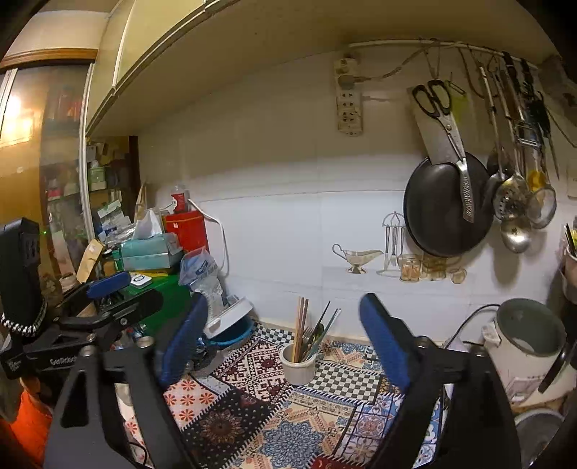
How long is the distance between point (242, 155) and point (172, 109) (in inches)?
15.82

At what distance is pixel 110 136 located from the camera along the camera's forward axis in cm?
76.4

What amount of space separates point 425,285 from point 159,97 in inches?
37.82

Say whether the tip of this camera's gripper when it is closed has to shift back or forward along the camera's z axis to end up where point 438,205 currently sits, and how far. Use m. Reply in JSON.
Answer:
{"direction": "forward", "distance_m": 0.228}

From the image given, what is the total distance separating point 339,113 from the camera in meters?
0.44

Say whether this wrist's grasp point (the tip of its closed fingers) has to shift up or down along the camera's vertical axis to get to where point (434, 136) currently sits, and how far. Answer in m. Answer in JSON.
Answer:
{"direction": "up", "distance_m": 0.235}

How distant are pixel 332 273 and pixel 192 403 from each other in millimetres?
523

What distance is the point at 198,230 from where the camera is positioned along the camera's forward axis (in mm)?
743

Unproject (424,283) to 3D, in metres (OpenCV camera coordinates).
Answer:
(0.364, 0.114, 0.476)

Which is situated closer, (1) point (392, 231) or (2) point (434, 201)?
(2) point (434, 201)

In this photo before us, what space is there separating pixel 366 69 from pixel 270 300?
736 millimetres

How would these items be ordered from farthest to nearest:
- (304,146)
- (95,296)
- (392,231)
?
(304,146), (392,231), (95,296)

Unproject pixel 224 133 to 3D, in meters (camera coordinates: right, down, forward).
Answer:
(-0.181, -0.330, 0.630)

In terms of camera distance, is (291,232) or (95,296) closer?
(95,296)

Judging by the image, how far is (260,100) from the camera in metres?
0.55

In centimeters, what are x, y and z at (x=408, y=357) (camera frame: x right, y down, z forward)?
(5.0, 4.7, 6.9)

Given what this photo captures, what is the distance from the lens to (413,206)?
0.39m

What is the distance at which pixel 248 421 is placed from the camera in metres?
0.38

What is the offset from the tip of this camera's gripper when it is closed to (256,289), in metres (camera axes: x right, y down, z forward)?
(-0.090, 0.136, 0.605)

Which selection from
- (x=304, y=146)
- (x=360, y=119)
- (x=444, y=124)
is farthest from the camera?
(x=304, y=146)

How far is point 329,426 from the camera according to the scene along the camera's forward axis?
0.35 metres

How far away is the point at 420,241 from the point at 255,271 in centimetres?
49.7

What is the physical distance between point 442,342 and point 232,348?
658 mm

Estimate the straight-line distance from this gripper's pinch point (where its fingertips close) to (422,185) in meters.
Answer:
0.39

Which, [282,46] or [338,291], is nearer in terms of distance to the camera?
[282,46]

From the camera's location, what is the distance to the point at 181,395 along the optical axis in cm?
44.2

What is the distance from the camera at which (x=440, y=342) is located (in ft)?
1.56
